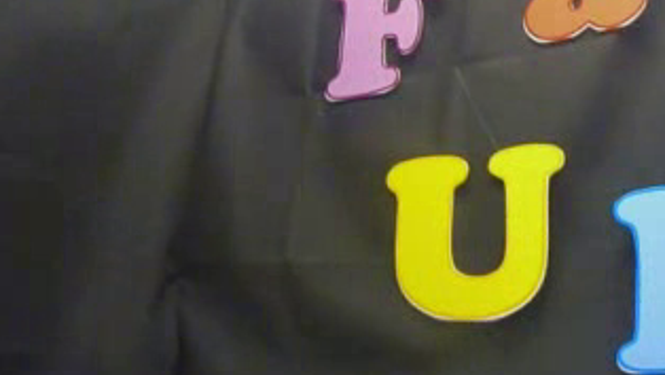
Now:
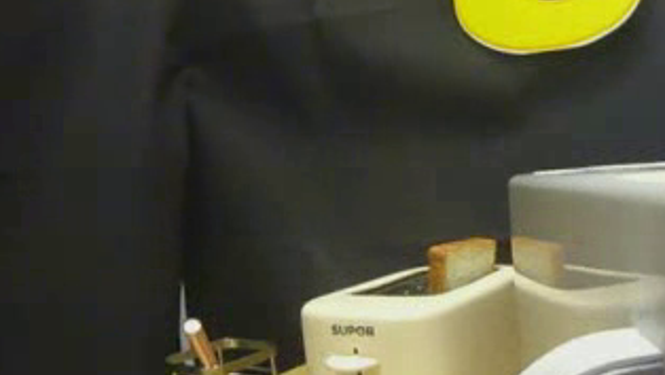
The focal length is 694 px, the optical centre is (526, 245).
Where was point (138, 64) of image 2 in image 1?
[139, 276]
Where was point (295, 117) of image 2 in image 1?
[264, 341]
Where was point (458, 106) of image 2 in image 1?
[396, 353]
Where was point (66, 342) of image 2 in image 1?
out of view
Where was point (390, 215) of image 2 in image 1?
out of view
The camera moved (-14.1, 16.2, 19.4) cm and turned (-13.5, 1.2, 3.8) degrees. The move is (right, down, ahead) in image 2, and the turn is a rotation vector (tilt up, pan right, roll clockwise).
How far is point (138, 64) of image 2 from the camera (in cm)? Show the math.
In image 1: (139, 276)
Lens distortion: too large to triangulate
Depth by eye ≈ 89.5 cm
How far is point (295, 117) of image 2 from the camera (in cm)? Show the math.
In image 1: (264, 341)
Lens distortion: too large to triangulate
Depth by eye ≈ 94.6 cm
